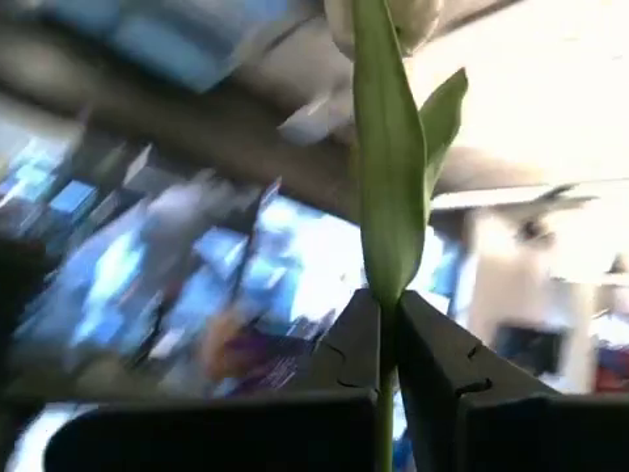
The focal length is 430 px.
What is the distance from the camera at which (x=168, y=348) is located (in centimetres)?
250.7

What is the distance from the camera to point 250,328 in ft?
8.894

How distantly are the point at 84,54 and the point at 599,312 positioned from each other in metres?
4.158

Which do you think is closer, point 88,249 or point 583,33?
point 583,33

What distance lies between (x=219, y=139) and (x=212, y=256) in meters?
0.803

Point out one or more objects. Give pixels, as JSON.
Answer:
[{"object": "long leaf", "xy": [381, 156]}]

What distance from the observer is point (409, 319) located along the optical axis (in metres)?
0.085

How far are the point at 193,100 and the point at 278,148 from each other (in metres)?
0.650

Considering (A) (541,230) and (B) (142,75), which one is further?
(A) (541,230)

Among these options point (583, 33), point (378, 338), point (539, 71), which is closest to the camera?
point (378, 338)

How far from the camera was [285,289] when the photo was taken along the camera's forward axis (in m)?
3.059

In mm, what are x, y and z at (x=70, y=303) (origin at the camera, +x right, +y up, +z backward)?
(-1409, -393, -2611)

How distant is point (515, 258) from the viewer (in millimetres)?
3589

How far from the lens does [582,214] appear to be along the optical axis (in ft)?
11.016

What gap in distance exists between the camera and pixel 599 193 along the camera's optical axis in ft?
9.277

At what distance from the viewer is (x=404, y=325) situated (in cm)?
8.7

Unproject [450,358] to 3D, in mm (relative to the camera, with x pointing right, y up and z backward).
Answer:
(22, -20, -68)

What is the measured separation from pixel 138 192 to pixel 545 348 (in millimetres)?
3134
